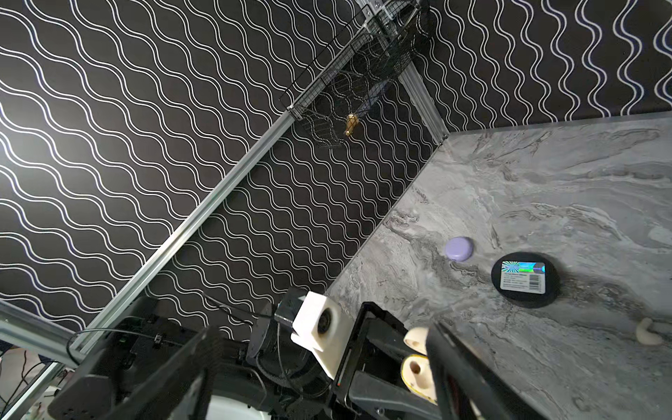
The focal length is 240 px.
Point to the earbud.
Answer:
[649, 336]

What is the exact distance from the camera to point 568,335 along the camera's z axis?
0.308 m

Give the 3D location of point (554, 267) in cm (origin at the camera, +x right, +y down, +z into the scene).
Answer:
(33.8, 8.5, 34.4)

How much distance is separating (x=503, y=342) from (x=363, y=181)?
48.9cm

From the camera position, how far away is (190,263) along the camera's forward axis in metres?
0.557

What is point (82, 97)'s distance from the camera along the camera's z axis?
0.428 m

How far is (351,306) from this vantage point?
581mm

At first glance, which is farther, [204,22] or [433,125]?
[433,125]

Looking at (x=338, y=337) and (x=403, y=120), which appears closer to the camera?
(x=338, y=337)

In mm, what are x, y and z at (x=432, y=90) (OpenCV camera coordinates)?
(334, -334, 728)

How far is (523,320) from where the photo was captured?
1.140 ft

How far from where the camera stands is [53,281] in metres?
0.453

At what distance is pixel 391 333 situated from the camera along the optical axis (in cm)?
20.9

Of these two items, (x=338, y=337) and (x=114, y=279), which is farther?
(x=114, y=279)

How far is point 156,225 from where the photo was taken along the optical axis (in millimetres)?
514

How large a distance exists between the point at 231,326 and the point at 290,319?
530 millimetres

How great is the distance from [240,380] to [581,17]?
75.5 cm

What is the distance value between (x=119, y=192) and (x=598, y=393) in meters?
0.790
